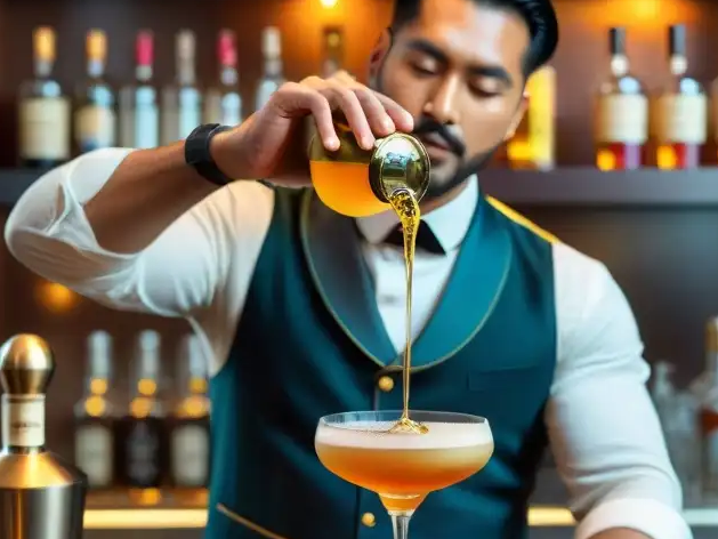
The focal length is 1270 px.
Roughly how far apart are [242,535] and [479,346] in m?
0.41

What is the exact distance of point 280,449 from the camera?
168 centimetres

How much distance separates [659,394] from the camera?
270 centimetres

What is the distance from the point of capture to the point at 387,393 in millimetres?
1636

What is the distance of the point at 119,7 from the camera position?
2.94 m

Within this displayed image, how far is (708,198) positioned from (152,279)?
135cm

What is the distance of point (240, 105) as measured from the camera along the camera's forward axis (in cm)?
273

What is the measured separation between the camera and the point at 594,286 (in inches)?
70.8

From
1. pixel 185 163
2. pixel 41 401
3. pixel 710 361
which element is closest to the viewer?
pixel 41 401

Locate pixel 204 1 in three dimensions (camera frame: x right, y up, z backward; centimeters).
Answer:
(-35, 61, -292)

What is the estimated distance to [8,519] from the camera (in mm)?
1055

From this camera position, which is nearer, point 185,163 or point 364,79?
point 185,163

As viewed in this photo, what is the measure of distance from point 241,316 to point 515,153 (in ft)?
3.61

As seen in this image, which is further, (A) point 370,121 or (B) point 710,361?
(B) point 710,361

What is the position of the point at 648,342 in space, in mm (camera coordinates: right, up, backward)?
(662, -165, -2860)

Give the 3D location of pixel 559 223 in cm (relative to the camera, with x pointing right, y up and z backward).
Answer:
(46, 11, -287)

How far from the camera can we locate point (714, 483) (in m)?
2.58

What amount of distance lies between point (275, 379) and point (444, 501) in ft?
0.91

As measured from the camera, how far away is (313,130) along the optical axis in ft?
3.91

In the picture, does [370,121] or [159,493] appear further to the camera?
[159,493]

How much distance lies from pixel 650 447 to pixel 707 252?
1.36 m

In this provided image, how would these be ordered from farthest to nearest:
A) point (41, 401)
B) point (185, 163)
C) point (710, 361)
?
point (710, 361)
point (185, 163)
point (41, 401)

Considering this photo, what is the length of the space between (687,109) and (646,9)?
1.20ft
